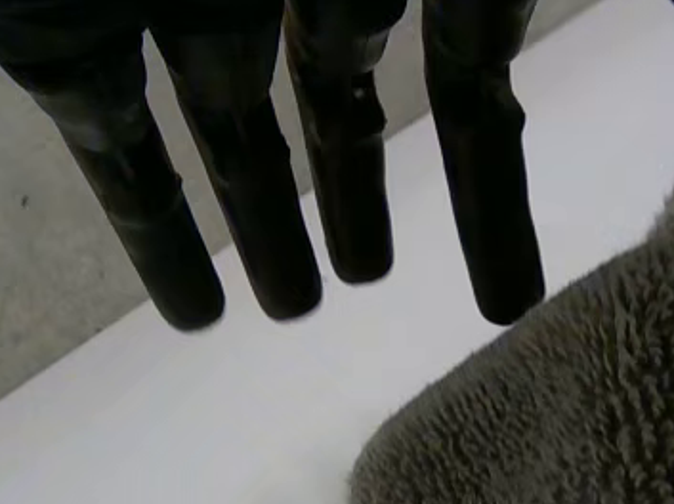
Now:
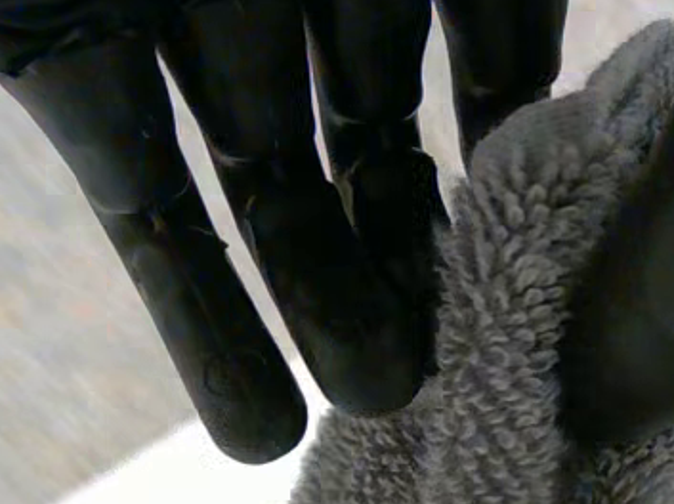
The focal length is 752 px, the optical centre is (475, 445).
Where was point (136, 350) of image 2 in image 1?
[7, 268]
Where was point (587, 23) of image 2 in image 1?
out of view
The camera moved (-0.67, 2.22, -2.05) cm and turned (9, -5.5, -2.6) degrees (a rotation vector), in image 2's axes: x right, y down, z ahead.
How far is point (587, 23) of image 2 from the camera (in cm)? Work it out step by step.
Match in image 1: out of view, so can't triangulate
Depth ≈ 66.7 cm
